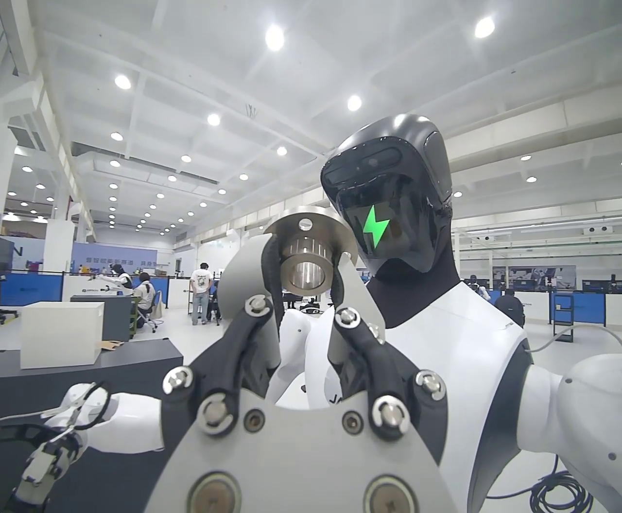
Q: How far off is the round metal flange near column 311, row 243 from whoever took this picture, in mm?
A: 134
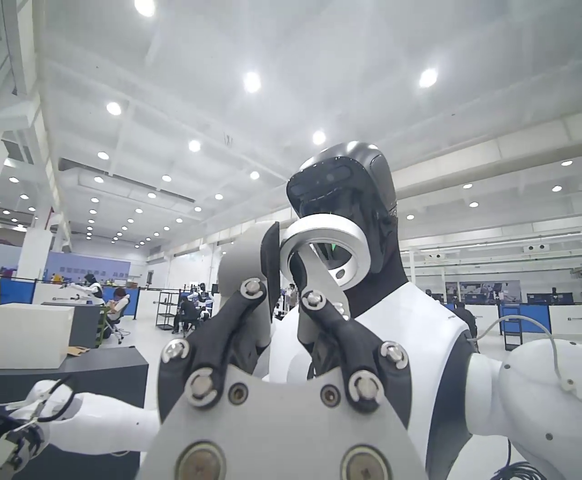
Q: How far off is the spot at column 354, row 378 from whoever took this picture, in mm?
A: 62
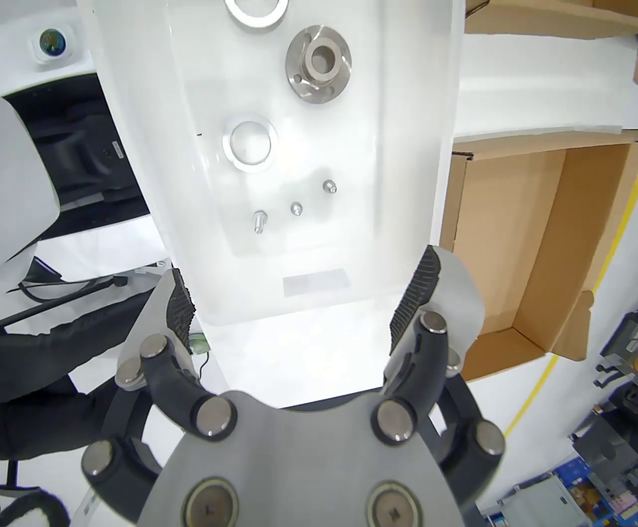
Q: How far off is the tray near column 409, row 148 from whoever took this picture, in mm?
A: 243
